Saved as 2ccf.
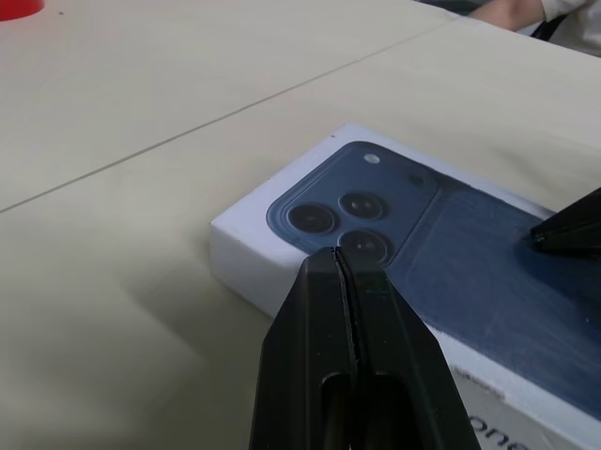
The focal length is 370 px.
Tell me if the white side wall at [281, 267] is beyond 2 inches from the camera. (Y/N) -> Y
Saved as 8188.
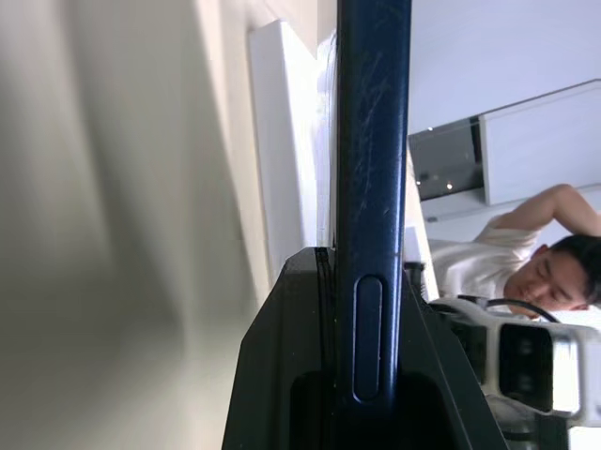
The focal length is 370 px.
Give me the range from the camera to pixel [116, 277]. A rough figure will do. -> ~4 inches
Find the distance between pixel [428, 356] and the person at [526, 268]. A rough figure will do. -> ~41 inches
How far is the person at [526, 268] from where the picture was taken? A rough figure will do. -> ~37 inches
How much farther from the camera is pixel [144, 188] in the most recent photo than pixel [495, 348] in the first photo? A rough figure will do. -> 1 inch
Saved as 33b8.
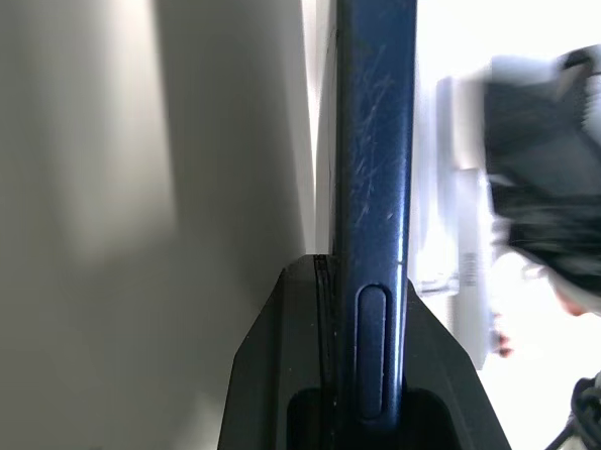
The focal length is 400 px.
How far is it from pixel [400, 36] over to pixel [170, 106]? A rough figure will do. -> ~2 inches
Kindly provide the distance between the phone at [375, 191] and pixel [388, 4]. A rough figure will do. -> ~1 inch
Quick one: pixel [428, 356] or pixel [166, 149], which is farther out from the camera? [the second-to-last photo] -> pixel [166, 149]
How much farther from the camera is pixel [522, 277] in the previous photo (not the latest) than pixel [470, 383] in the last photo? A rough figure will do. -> 34 inches
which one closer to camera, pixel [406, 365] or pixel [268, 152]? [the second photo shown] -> pixel [406, 365]
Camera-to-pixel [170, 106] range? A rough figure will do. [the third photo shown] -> ~4 inches
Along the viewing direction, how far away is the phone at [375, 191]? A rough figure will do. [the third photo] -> ~2 inches
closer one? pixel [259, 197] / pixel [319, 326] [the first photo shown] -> pixel [319, 326]
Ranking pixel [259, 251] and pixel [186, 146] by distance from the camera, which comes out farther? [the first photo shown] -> pixel [186, 146]
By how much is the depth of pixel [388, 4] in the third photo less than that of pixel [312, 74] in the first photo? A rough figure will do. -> 10 inches
